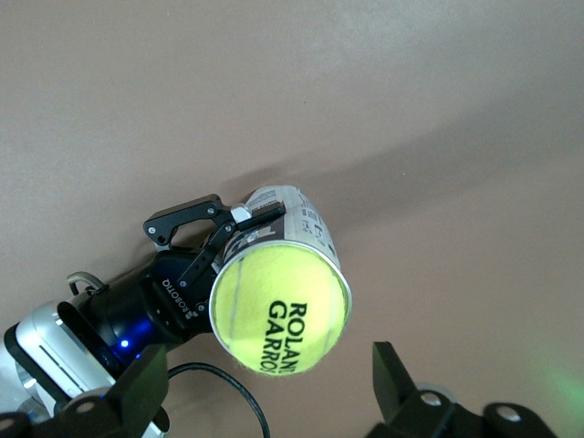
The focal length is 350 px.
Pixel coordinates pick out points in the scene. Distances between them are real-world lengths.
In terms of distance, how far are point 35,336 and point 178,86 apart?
24.6 cm

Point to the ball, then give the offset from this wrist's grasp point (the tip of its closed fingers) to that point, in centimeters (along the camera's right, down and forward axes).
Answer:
[279,310], offset (0.4, -1.4, 1.4)

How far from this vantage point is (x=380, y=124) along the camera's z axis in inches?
14.51

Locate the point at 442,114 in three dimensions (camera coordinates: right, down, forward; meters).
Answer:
(0.156, -0.112, 0.370)

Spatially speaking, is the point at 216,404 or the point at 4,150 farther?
the point at 216,404

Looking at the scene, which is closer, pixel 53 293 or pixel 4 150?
pixel 4 150

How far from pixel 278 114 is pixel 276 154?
4.1 centimetres

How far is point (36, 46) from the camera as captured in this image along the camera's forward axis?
1.068 ft

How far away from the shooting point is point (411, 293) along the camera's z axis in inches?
16.99

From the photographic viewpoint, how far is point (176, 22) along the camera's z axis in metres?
0.328

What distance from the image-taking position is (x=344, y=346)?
44.8 cm

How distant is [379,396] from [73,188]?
0.362 meters

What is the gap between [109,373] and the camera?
0.727ft

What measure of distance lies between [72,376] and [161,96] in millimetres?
255

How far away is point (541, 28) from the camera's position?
351mm

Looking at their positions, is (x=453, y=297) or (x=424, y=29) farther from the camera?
(x=453, y=297)

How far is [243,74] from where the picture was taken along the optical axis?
345 millimetres

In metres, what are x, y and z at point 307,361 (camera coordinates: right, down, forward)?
(0.007, 0.075, 0.186)
